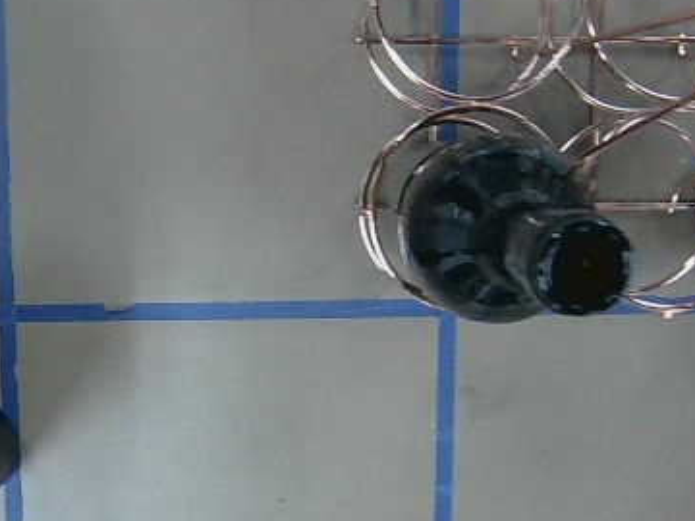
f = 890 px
Range to the surface at x=305, y=479? Its depth is about 49.8 cm.
Range to the surface at x=518, y=203? Its depth is about 29.2 cm.
Range to the surface at x=365, y=4? Its depth is about 48.2 cm.
Range to the surface at x=609, y=82? Its depth is about 49.0 cm.
Range to the surface at x=317, y=271? Its depth is about 49.1 cm.
